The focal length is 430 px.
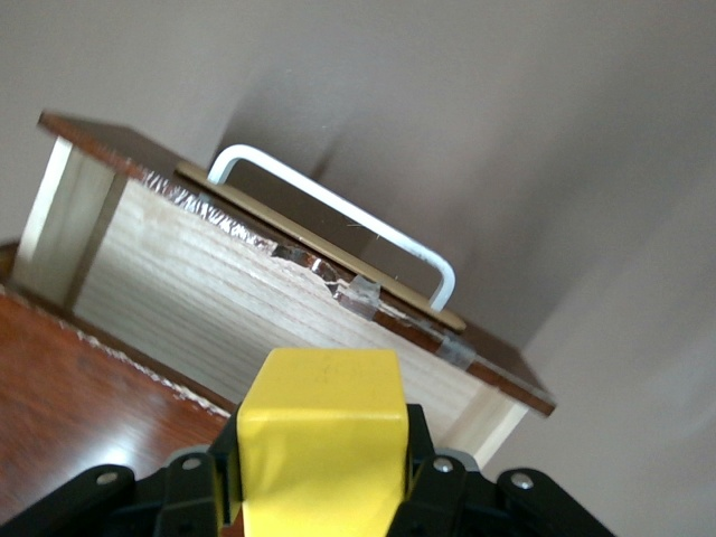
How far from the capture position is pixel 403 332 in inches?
9.41

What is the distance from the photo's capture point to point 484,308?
428 millimetres

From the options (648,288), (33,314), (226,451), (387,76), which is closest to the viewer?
(226,451)

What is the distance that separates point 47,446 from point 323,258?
0.203 m

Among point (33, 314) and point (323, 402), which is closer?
point (323, 402)

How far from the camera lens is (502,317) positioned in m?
0.429

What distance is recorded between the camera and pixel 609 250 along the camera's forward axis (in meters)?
0.403

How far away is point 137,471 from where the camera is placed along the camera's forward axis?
26.1 centimetres

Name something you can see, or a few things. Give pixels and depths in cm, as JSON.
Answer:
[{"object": "open drawer", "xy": [225, 291], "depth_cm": 31.4}, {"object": "yellow block", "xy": [321, 436], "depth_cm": 12.5}]

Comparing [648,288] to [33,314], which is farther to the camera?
[648,288]

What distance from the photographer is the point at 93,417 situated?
0.252 meters

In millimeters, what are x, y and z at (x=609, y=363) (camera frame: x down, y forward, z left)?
(93, 432, -250)

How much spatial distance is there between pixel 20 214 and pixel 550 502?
1.768ft

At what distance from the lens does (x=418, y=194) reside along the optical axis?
405mm

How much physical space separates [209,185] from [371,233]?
19.2 centimetres

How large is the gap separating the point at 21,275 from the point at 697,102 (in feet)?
1.744

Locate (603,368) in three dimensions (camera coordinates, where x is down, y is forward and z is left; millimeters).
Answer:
(99, 434, -245)

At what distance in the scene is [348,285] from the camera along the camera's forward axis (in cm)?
24.3
